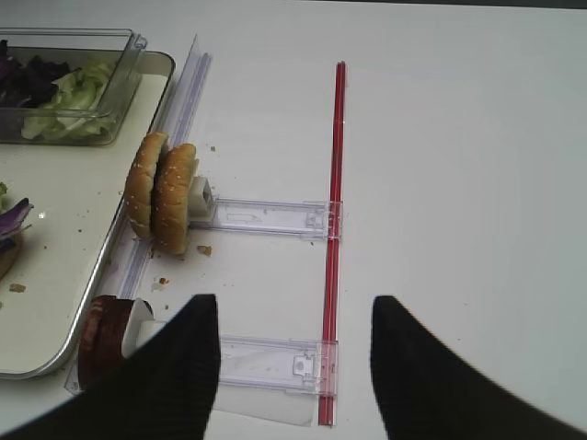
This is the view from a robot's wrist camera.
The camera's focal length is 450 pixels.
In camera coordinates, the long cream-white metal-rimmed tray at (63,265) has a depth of 0.38 meters.
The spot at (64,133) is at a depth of 0.45 meters.
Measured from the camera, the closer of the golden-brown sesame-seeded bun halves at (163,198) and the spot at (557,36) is the golden-brown sesame-seeded bun halves at (163,198).
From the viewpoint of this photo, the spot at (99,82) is 0.48 meters away.
